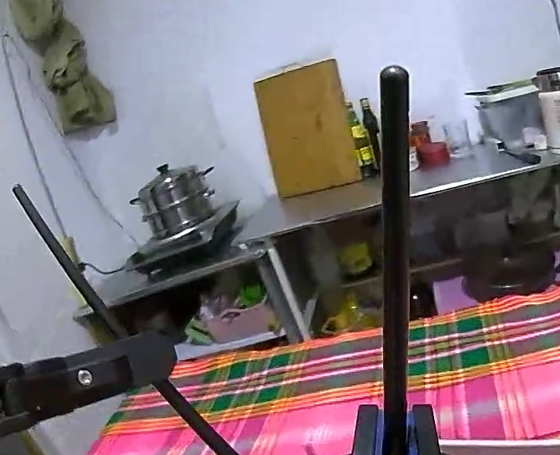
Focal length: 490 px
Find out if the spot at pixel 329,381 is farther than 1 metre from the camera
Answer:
No
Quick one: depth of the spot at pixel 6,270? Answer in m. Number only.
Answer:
1.32
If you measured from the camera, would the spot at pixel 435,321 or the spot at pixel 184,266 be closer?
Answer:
spot at pixel 435,321
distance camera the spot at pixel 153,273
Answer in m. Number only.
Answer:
1.53
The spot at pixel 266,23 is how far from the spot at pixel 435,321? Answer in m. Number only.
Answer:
1.34
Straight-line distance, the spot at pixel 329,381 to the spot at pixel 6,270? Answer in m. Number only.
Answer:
1.17
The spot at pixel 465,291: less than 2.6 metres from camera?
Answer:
Yes
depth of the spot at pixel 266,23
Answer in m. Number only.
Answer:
1.63
